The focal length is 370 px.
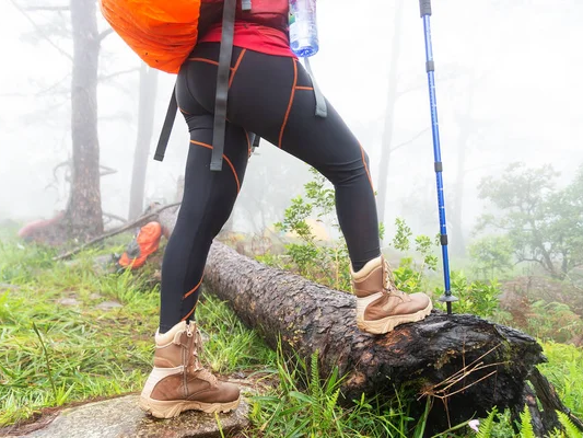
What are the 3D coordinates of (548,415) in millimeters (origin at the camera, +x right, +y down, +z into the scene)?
(978, 747, 1372)

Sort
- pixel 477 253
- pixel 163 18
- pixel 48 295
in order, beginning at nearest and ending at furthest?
1. pixel 163 18
2. pixel 48 295
3. pixel 477 253

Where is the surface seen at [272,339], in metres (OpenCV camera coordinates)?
(-0.11, 0.73, 2.22)

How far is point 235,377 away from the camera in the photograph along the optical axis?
6.80ft

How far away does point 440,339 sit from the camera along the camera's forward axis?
1414 millimetres

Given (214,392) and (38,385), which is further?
(38,385)

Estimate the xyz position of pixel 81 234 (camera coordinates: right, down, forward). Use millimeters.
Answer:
(-4175, 317, 7476)

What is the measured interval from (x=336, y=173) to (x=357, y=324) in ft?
2.24

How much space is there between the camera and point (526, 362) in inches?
54.1

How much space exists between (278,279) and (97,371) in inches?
50.1

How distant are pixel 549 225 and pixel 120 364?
378 inches

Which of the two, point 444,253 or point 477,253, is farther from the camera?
point 477,253

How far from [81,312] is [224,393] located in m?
2.41

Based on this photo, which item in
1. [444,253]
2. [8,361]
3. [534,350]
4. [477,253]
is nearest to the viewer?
[534,350]

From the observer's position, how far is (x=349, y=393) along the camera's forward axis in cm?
153

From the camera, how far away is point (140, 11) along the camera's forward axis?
3.51 feet

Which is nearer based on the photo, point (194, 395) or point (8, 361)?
point (194, 395)

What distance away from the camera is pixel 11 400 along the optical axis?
6.16 feet

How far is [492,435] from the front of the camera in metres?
1.22

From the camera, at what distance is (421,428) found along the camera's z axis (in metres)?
1.40

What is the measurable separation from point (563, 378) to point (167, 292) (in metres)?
2.14

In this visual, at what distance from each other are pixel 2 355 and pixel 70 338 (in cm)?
49

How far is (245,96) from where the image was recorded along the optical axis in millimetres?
1278
